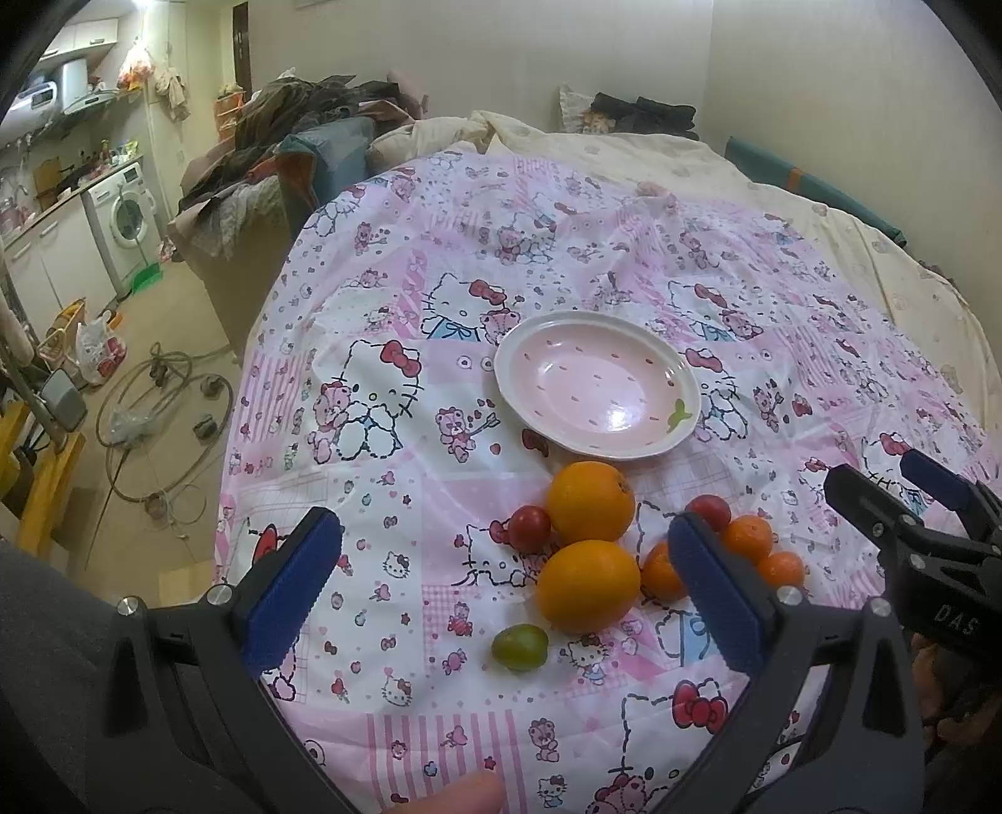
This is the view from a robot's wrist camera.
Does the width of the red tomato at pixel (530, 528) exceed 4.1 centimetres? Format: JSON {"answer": false}
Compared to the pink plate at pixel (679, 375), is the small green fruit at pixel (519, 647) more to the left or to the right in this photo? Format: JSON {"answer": "left"}
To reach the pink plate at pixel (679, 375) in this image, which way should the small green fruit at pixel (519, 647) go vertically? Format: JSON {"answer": "up"}
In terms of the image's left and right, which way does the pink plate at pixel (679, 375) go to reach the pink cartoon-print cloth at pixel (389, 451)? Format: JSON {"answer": "left"}
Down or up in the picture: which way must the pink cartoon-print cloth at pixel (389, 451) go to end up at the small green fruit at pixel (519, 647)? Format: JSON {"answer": "down"}
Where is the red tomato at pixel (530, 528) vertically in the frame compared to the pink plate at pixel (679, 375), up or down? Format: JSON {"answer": "down"}
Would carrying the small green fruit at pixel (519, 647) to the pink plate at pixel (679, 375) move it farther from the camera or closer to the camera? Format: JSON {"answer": "farther"}
